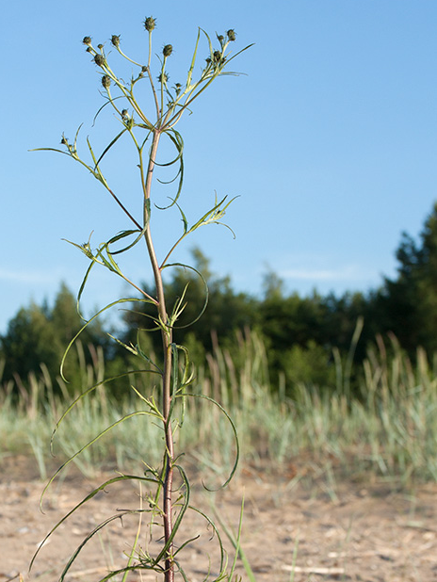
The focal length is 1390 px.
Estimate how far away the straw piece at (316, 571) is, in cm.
295.3
